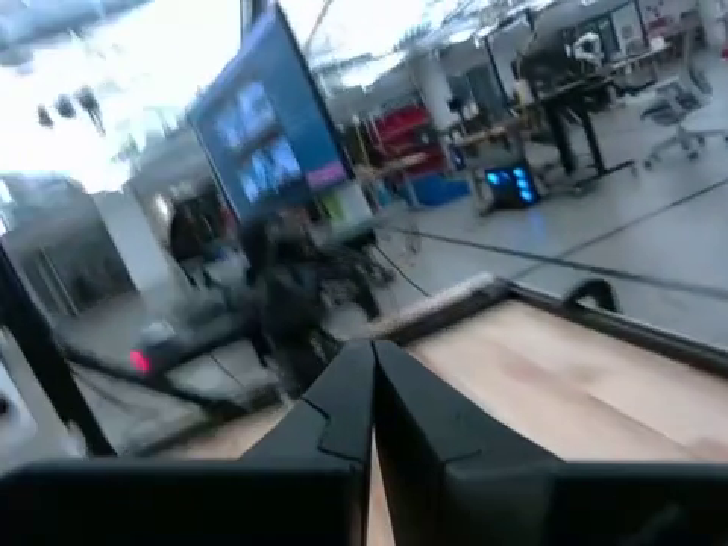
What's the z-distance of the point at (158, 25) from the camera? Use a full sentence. The estimated depth of the point at (158, 25) from the camera is 13.5 ft.
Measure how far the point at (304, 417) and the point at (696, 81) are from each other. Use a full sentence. distance from the point at (304, 417) to the point at (696, 81) is roughly 16.3 ft
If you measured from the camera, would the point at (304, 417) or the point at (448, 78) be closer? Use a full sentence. In the depth comparison of the point at (304, 417) and the point at (448, 78), the closer one is the point at (304, 417).
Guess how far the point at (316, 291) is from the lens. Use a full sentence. The estimated depth of the point at (316, 291) from the camera is 2.1 ft.
